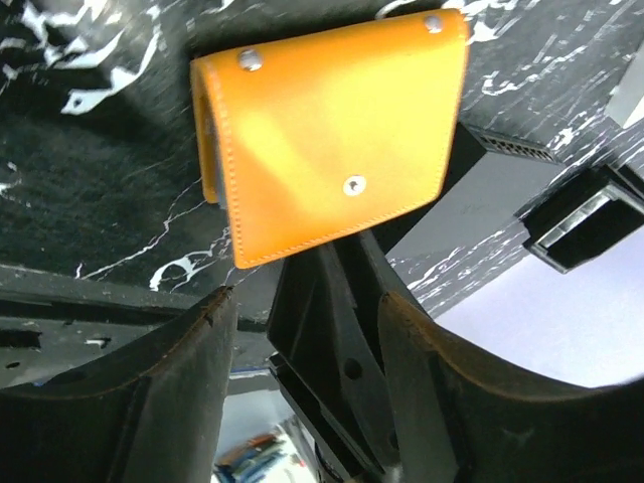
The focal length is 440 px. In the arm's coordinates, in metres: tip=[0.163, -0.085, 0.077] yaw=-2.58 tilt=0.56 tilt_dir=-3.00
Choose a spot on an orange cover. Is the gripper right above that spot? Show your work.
Orange cover: at (339, 115)
Where the gripper would land: (263, 226)
Error right in the picture ≈ 0.037 m
Error up in the picture ≈ 0.030 m
Picture right, in the arm's axes = (cos(yaw), sin(yaw)) = (cos(-2.58), sin(-2.58)) = (-0.846, -0.533)
Picture up, in the arm's axes = (-sin(yaw), cos(yaw)) = (0.533, -0.846)
Move = error right × picture right + error up × picture up = 0.037 × (-0.846, -0.533) + 0.030 × (0.533, -0.846) = (-0.015, -0.045) m
Goal = tip + move = (0.163, -0.085) + (-0.015, -0.045) = (0.148, -0.130) m
Length of the move = √((-0.015)² + (-0.045)²) = 0.047 m
Lined up (within 0.02 m)? 0.047 ≥ 0.02, so no
